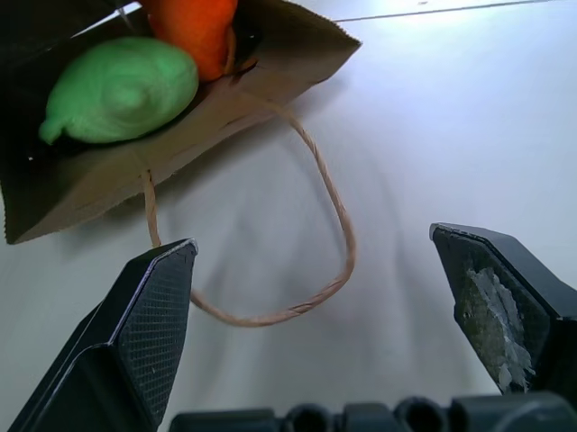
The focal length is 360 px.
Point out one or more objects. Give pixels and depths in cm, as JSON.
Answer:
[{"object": "orange toy", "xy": [191, 26], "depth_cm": 20.0}, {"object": "green toy", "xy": [122, 88], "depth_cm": 18.1}]

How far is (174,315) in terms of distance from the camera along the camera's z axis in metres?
0.084

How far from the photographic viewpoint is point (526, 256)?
7.1 cm

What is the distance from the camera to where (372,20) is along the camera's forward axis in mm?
252

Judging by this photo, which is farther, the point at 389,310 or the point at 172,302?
the point at 389,310

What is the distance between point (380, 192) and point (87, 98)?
0.156 metres

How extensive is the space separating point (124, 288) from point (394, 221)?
11.2cm

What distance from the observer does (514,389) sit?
0.221ft

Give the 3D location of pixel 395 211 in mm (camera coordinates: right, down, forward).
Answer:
(48, -2, 153)

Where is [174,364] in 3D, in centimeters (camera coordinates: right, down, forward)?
(-2.5, 3.3, 8.0)

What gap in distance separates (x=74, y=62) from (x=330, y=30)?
14.4cm

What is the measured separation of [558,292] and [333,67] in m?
0.168

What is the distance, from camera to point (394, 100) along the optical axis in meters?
0.194

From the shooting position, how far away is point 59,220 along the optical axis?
16.1 centimetres

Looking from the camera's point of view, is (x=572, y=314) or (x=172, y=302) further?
(x=172, y=302)

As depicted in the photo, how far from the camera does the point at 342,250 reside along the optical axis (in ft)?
0.483

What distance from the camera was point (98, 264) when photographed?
0.168m

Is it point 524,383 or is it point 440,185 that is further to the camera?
point 440,185
